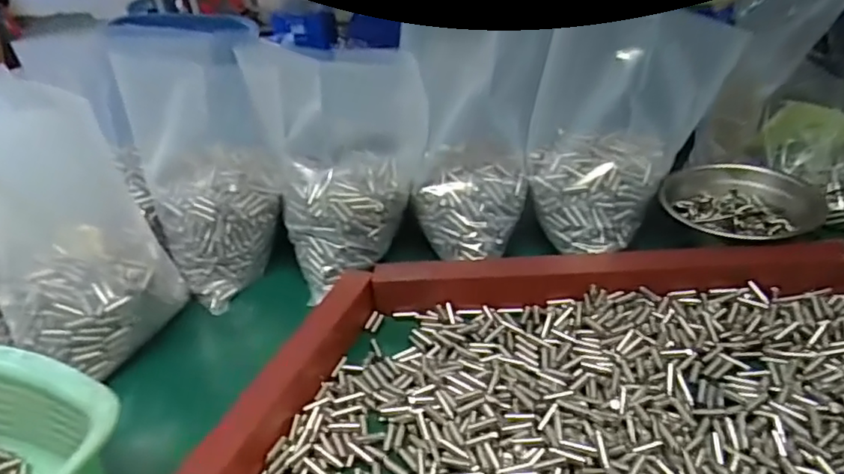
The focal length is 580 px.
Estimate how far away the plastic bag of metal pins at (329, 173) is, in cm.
53.0
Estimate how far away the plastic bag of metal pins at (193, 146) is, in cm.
53.4
